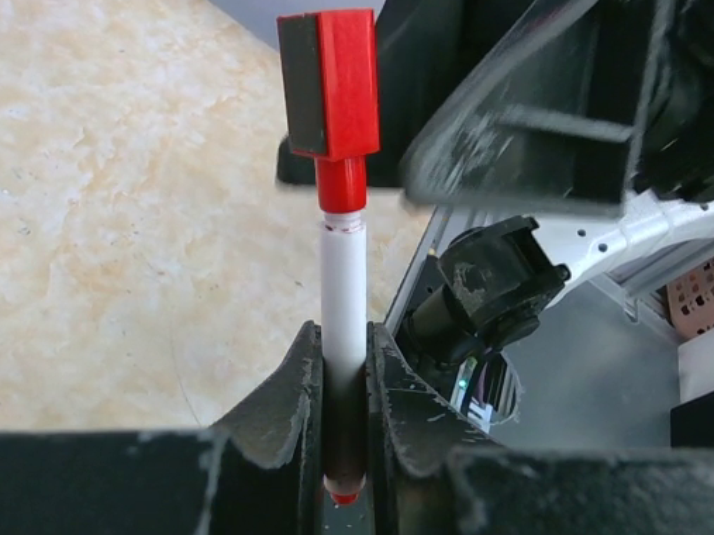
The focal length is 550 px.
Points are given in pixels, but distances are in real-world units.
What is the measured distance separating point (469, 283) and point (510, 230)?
5.3cm

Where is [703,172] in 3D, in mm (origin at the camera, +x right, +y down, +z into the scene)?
(166, -46, 264)

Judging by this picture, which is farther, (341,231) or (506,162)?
(506,162)

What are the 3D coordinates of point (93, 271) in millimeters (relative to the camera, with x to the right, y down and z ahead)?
(-192, 3, 395)

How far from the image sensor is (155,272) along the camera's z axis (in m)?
0.419

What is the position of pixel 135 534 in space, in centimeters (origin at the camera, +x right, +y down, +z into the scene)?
(-1.3, 1.5, 3.1)

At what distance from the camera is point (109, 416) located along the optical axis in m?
0.347

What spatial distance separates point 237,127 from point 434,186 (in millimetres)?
473

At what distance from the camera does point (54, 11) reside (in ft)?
1.690

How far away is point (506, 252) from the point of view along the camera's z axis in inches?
16.38

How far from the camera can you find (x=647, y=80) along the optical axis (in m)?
0.151

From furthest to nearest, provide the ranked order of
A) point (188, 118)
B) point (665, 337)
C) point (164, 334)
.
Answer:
1. point (665, 337)
2. point (188, 118)
3. point (164, 334)

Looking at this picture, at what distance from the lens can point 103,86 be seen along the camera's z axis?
49.4 centimetres

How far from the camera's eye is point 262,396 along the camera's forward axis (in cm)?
9.4

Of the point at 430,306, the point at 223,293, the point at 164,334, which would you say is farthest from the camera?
the point at 430,306

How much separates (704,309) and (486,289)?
18.70 inches

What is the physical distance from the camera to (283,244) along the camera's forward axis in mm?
500

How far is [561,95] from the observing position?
0.495ft

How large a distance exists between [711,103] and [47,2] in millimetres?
562

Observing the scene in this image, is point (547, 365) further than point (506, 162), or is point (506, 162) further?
point (547, 365)

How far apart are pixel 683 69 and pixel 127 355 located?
14.07 inches

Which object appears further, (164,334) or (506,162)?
(164,334)

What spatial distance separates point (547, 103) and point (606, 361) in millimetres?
570
